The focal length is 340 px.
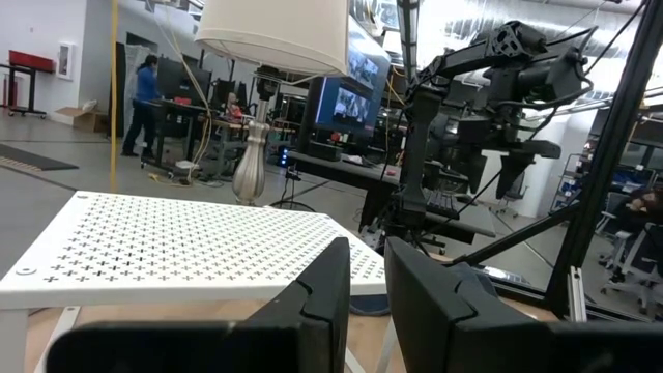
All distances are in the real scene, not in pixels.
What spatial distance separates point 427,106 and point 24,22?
5.884 meters

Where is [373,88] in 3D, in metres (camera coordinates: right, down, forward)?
(0.174, -0.452, 1.493)

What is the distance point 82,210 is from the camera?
1.061 ft

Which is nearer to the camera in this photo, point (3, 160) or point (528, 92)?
point (528, 92)

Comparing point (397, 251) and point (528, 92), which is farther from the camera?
point (528, 92)

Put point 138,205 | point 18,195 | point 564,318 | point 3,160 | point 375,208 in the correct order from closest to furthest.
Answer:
point 138,205 → point 564,318 → point 375,208 → point 18,195 → point 3,160

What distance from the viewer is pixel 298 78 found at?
624 millimetres

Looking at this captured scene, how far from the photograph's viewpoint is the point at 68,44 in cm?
449.5

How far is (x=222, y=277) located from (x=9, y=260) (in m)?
2.308

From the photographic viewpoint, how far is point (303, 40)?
1.680 ft

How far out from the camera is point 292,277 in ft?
0.950

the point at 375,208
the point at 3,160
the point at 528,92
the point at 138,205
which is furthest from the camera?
the point at 3,160

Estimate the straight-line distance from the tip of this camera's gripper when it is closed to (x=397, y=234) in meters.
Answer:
0.688

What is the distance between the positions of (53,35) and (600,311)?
6148mm

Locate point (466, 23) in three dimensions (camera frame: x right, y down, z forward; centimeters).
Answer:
(157.3, -198.1, 395.3)

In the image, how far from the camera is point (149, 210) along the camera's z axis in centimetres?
36.7

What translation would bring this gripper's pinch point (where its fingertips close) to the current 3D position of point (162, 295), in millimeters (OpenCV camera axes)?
(-130, 54, 122)

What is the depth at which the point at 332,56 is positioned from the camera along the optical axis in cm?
55.8

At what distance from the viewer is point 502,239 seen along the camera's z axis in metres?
0.765

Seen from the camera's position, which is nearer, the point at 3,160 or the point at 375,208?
the point at 375,208

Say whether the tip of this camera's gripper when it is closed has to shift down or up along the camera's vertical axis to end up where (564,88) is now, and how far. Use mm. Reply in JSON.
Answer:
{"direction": "up", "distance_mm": 160}

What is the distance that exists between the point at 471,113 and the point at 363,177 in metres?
0.712

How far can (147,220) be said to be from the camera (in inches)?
13.38

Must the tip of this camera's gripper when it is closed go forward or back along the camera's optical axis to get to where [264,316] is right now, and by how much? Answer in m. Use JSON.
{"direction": "back", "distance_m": 0.050}

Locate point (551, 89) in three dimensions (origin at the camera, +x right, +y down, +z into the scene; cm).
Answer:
(30.1, -13.9, 46.1)

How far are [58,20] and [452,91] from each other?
572.7 cm

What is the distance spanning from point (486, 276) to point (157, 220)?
0.650 metres
